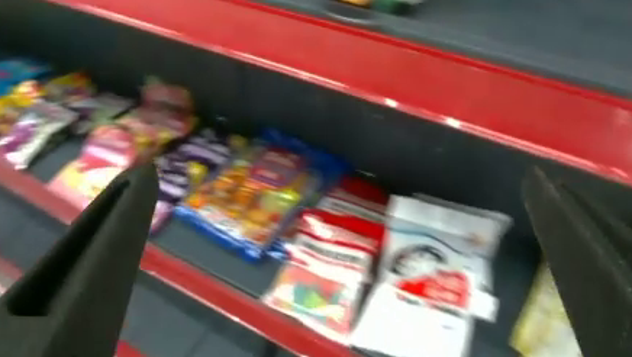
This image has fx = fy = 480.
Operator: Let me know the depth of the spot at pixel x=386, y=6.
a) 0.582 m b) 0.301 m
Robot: b
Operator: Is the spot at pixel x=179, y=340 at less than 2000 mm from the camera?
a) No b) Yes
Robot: b
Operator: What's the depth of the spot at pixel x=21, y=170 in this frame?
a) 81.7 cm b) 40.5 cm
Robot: a
